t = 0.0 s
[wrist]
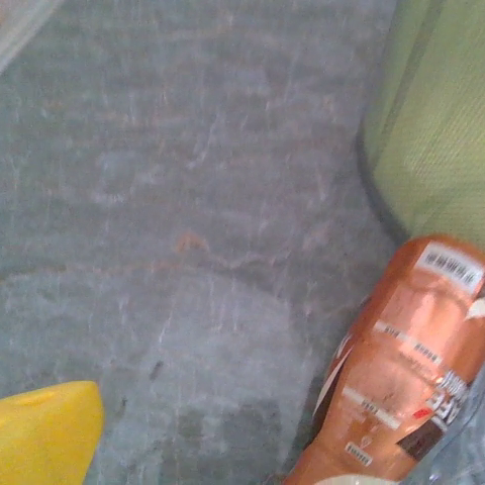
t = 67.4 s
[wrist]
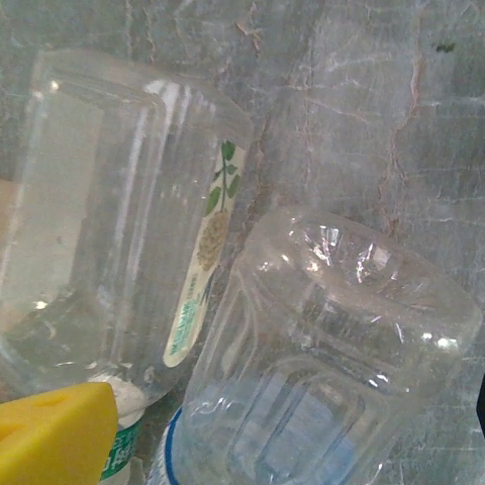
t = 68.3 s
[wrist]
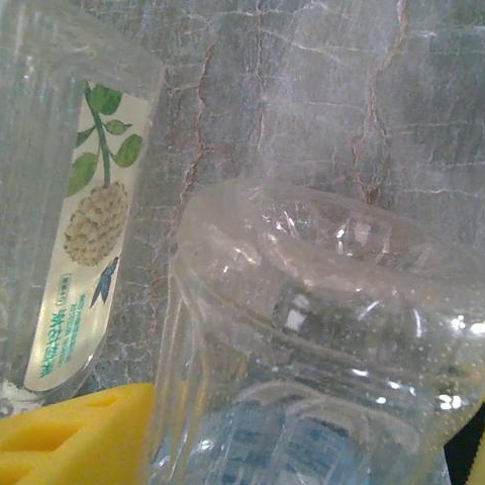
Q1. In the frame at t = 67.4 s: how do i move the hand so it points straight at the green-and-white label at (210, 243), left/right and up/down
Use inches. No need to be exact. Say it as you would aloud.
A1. one inch to the left, then one inch up

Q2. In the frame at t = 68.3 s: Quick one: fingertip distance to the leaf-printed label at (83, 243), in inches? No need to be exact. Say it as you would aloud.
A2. two inches

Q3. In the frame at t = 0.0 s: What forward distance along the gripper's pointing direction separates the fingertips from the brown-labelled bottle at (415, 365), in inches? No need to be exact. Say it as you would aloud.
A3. two inches

